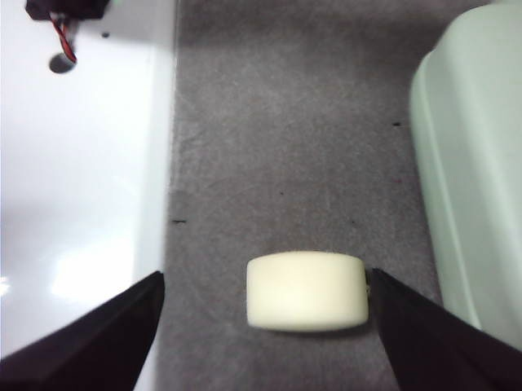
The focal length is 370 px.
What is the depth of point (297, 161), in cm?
23.7
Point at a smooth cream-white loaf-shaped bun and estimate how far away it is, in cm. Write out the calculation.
Position in the image: (306, 290)
Edge pixels: (307, 251), (307, 332)
Size in pixels = 332 - 251 = 81 px
Actual size: about 3.8 cm
Depth = focal length * actual size / size in pixels = 370 * 3.8 / 81 = 17.4 cm
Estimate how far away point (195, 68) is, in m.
0.26
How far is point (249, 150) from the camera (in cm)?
24.0
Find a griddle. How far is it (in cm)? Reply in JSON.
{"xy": [477, 163], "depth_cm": 14.7}
